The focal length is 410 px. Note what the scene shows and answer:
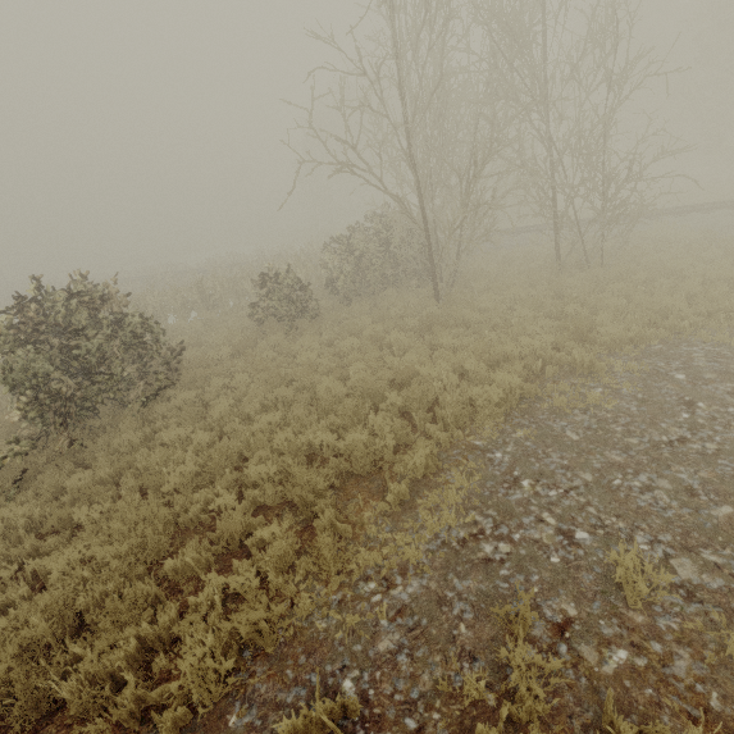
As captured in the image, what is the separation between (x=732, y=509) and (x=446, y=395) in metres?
4.37

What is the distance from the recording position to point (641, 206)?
1191cm

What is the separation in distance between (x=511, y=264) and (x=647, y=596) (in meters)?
15.3

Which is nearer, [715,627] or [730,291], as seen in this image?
[715,627]

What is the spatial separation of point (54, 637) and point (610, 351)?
1030 centimetres

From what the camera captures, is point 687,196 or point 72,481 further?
point 687,196

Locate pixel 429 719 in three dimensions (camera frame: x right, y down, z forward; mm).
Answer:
(538, 2975, 3518)

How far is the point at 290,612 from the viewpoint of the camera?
4.70 metres

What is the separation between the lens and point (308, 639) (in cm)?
437

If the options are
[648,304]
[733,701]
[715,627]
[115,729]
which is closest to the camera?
[733,701]

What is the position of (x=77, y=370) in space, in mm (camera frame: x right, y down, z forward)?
(-6369, 69, 9276)

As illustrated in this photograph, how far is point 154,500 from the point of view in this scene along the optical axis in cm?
668

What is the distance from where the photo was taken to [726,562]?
4180 millimetres

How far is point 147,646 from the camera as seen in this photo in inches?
183

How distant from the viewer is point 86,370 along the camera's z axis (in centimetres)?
927

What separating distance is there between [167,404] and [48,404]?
218 centimetres

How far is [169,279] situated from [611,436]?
1157 inches

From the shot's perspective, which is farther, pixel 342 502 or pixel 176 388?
pixel 176 388

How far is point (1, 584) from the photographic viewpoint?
5.70 m

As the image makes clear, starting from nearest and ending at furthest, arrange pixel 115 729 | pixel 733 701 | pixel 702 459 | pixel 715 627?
pixel 733 701
pixel 715 627
pixel 115 729
pixel 702 459

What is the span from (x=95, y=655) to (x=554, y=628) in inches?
181

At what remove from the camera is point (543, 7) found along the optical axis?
11.8 m

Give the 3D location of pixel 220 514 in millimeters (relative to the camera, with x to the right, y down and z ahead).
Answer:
(-2166, 2188, 6245)
